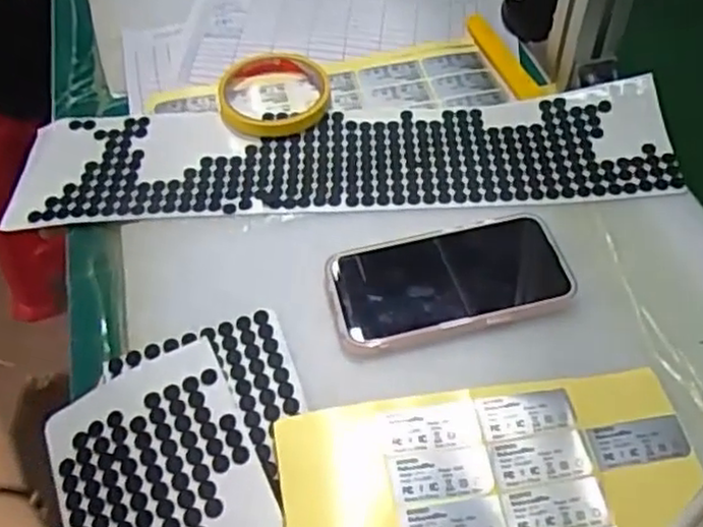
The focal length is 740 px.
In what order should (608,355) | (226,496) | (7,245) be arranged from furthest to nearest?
(7,245) > (608,355) > (226,496)

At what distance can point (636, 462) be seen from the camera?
0.393 metres

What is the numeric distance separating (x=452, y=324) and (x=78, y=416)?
0.227 metres

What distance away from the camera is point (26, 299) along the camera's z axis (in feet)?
4.529

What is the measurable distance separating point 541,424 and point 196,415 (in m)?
0.194

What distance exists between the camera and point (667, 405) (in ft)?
1.355

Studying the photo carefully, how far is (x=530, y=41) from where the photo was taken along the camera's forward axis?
0.632m

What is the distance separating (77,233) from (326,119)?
201mm

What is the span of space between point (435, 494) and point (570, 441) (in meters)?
0.081

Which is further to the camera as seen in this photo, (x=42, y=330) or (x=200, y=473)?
(x=42, y=330)

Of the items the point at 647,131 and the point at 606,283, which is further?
the point at 647,131

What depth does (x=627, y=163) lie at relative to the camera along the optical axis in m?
0.530

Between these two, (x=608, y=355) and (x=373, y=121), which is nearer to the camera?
(x=608, y=355)

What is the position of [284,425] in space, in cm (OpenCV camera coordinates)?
(-3.6, 8.8, 40.2)

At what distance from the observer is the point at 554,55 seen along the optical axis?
0.617 m

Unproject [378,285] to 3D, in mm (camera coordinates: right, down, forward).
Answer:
(17, 14, 468)

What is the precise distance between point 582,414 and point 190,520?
0.219 meters

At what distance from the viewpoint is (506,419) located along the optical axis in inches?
15.97

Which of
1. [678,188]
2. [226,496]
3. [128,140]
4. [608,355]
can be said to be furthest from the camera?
[128,140]

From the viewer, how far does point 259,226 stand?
0.514 metres

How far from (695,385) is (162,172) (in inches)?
15.21

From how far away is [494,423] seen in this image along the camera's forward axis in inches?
15.92

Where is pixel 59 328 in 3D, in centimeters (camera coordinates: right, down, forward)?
(-55.6, 12.3, 142.1)
